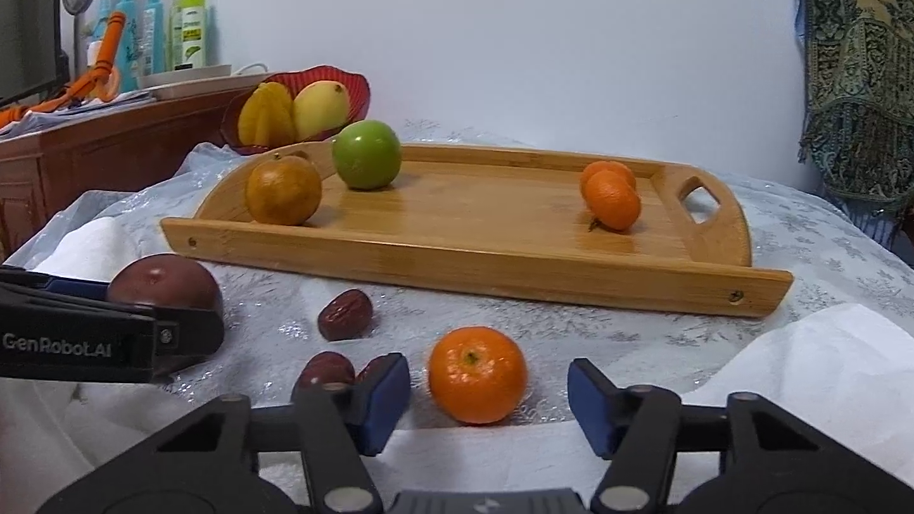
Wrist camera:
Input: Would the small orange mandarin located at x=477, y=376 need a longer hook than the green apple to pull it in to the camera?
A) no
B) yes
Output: A
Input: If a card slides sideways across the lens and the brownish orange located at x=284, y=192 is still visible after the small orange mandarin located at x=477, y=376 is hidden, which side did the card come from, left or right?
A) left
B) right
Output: B
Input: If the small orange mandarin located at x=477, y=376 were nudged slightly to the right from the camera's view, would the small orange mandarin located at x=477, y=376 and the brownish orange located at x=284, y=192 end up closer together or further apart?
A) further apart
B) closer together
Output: A
